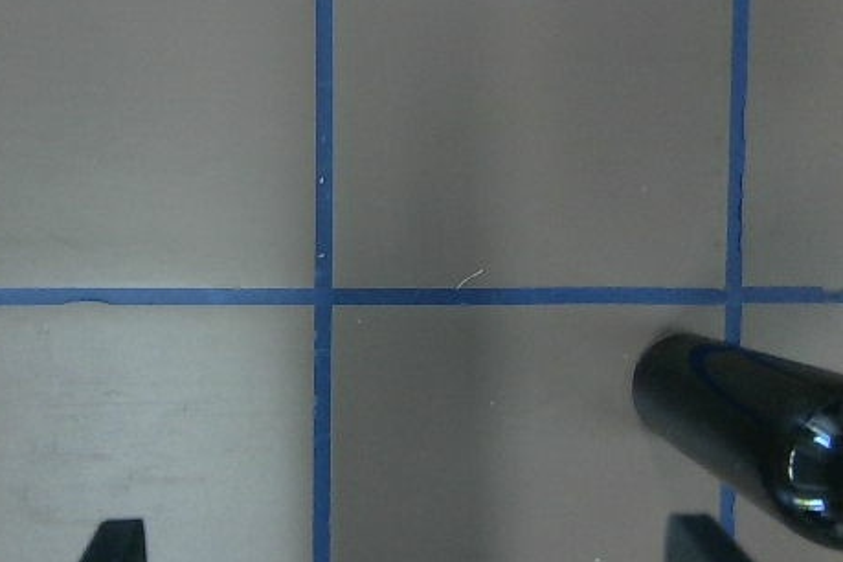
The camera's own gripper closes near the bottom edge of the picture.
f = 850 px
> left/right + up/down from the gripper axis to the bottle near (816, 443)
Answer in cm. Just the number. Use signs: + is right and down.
18.0, 4.6
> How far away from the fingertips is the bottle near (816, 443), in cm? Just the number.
25.4
